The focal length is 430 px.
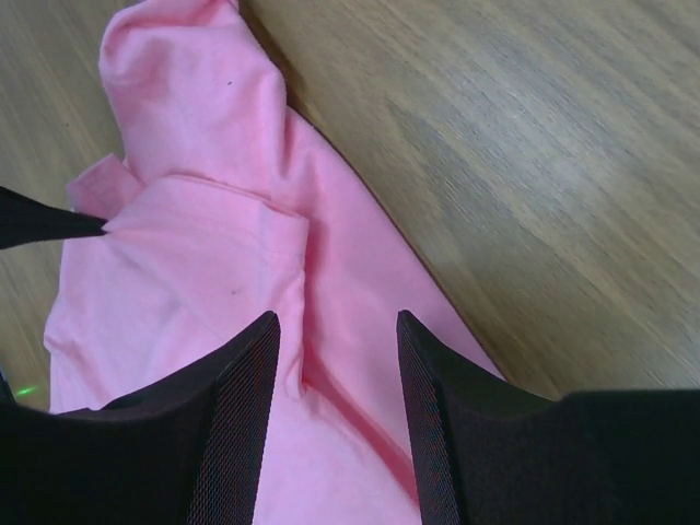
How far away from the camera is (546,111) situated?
0.454 feet

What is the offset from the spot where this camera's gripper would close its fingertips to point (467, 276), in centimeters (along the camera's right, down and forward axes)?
(4.7, -1.5, 0.9)

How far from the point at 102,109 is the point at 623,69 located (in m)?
0.287

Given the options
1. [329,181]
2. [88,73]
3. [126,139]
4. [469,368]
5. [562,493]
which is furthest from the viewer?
[88,73]

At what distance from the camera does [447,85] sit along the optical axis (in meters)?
0.154

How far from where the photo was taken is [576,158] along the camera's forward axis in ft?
0.443

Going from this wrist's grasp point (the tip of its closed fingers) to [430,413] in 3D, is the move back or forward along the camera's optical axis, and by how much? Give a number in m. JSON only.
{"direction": "back", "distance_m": 0.062}

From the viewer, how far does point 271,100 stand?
0.182m

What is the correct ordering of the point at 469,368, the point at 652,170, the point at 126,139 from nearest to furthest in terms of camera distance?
1. the point at 469,368
2. the point at 652,170
3. the point at 126,139

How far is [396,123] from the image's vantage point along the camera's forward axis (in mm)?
167

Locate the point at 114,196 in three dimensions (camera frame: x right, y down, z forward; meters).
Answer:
(-0.132, -0.038, 0.238)

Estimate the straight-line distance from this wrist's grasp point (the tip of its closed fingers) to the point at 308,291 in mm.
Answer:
49

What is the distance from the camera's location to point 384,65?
16.7 cm

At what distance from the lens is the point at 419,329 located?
124 millimetres

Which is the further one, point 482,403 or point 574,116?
point 574,116

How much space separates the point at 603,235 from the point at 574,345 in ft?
0.120

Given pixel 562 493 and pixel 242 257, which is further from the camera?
pixel 242 257

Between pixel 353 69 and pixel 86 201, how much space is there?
0.532 ft

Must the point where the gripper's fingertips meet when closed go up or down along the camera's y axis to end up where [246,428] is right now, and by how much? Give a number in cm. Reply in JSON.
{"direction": "down", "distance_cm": 2.0}

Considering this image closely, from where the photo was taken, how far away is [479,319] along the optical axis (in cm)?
15.7

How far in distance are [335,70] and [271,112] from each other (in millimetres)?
32

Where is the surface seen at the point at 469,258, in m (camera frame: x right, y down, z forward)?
(0.043, -0.003, 0.157)

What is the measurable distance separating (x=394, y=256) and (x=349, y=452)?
92 mm

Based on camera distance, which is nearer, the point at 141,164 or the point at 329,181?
the point at 329,181

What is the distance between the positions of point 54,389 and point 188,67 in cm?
31.0

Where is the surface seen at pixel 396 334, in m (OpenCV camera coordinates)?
(0.018, 0.028, 0.175)

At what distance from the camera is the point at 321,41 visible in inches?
7.13
